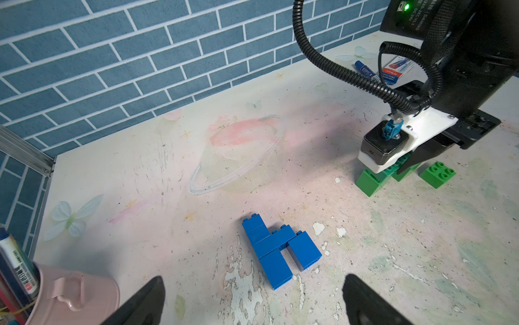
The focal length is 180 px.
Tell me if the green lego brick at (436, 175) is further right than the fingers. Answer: yes
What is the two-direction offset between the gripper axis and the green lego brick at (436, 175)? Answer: right by 30.7 cm; down by 5.1 cm
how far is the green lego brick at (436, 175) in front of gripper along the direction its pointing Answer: approximately 20.9 cm
